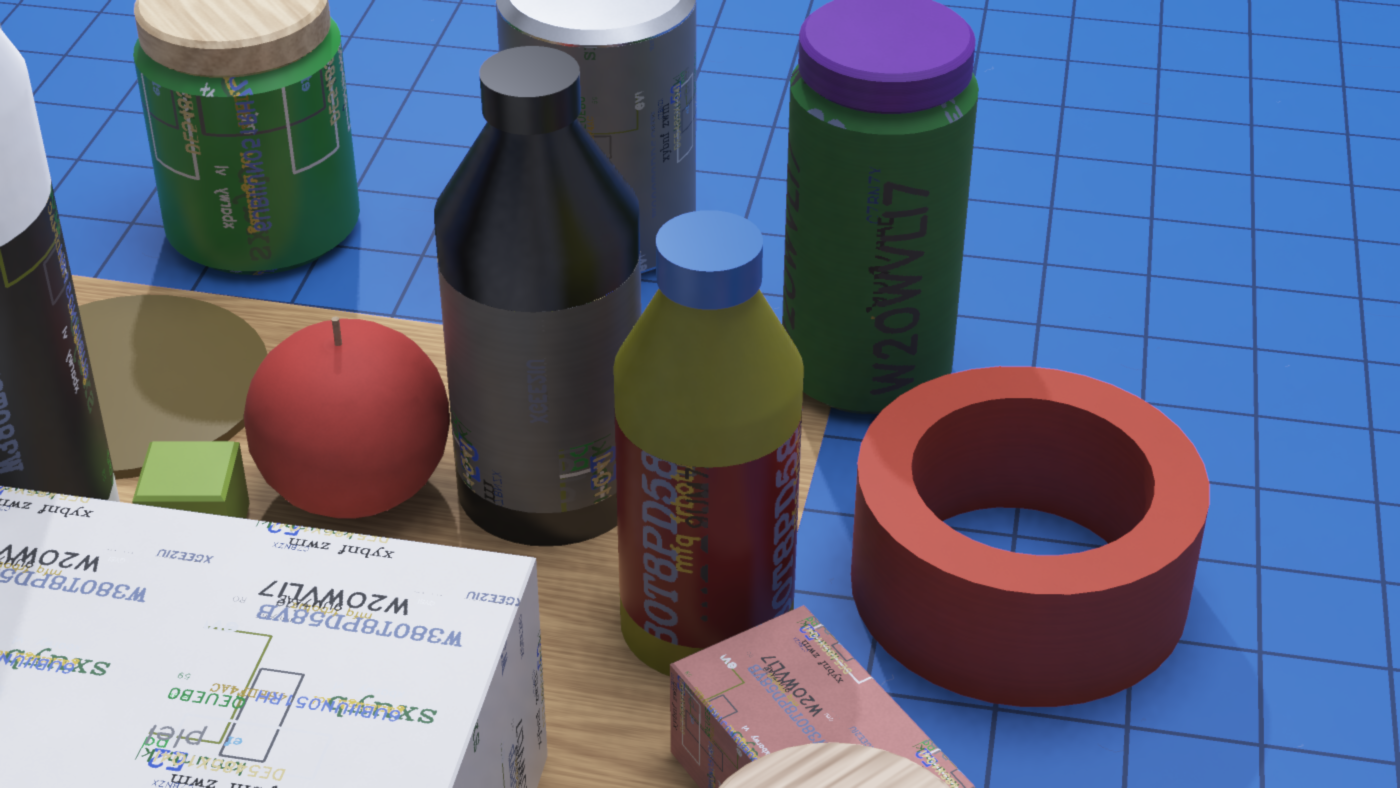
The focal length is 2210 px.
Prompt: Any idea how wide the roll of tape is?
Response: roughly 4.2 in

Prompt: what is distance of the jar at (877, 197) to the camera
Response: That's 28.6 in.

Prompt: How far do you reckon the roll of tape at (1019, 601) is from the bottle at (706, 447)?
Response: That's roughly 4.2 in.

